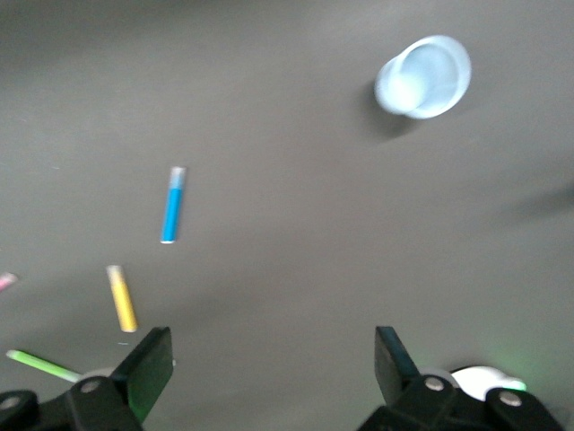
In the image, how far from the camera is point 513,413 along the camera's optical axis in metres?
0.089

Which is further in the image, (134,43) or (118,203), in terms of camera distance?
(118,203)

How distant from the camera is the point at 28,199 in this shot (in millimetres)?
575

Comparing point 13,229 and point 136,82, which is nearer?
point 136,82

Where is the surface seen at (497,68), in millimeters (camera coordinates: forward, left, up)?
(504, -305, 217)

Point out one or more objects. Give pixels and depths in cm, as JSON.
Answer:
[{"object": "blue marker", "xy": [172, 205], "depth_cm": 57.0}, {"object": "blue cup", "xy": [423, 77], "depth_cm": 49.7}]

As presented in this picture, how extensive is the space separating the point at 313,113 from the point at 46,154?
1.415 feet

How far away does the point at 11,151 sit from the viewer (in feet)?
1.806

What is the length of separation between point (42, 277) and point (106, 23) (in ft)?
1.460

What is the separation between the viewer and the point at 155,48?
50.1 cm

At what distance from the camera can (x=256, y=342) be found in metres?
0.657

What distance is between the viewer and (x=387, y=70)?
47.0cm

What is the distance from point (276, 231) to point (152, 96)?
0.936 feet

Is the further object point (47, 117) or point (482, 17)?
point (47, 117)

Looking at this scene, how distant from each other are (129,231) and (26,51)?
302mm

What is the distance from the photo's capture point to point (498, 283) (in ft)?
2.006

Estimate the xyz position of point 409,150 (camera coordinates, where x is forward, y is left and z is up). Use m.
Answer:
(0.542, -0.188, 0.104)

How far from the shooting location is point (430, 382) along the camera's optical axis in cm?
10.3
